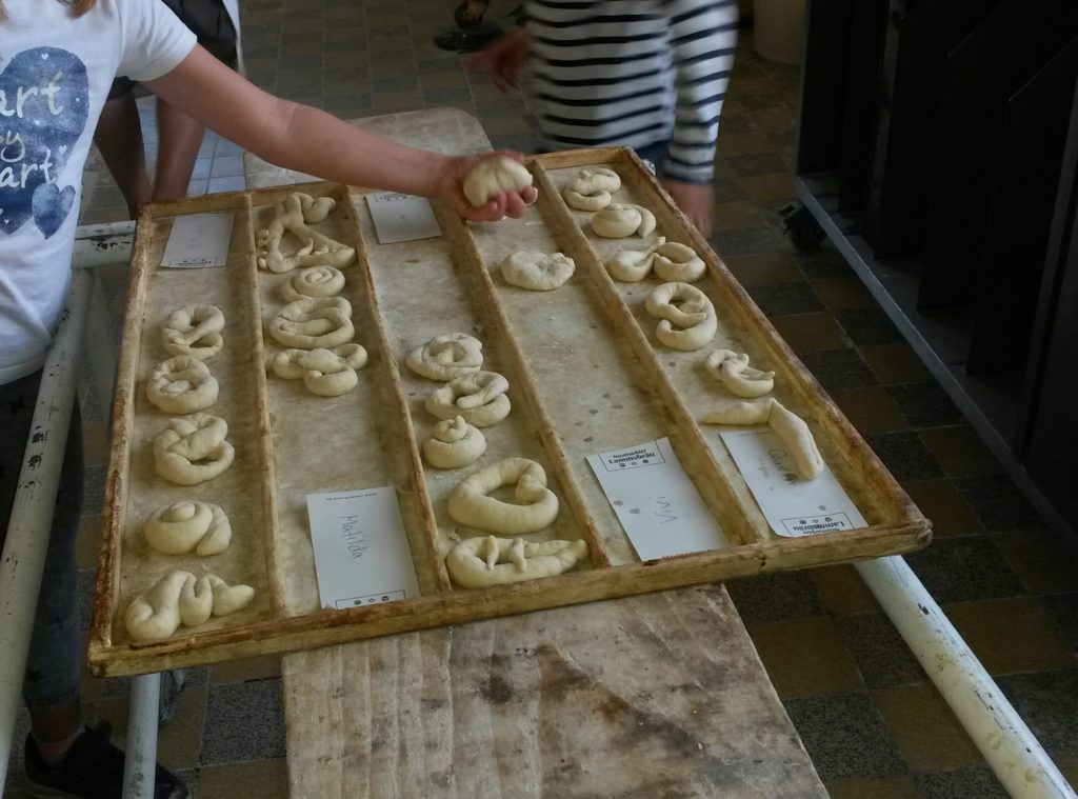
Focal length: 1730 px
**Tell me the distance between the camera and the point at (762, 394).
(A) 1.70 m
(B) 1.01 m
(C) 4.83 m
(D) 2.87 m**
A

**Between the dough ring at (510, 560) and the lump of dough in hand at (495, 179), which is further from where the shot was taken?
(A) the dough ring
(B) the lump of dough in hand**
B

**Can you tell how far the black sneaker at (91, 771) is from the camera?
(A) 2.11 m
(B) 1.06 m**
A

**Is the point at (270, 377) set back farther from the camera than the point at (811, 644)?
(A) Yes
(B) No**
B

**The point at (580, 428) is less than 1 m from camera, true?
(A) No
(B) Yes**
A

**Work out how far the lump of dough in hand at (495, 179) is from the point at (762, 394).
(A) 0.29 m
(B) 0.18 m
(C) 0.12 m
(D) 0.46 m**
D

